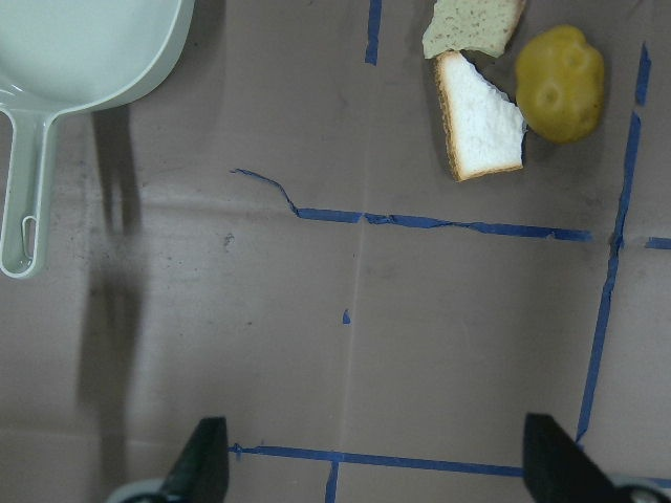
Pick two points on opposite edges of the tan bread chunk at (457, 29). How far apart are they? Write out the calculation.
Real size ≈ 7.3 cm
Endpoints: (427, 29), (514, 29)
Apparent size = 514 − 427 = 87 px
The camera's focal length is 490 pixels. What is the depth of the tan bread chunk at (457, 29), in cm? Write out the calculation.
Depth = focal length × real size / apparent size = 490 × 7.3 / 87 = 41.1 cm
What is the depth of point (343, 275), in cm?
45.6
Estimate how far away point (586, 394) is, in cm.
46.9
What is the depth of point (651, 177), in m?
0.435
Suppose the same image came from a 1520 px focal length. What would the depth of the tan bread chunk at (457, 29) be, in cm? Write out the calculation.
Depth = focal length × real size / apparent size = 1520 × 7.3 / 87 = 127.5 cm
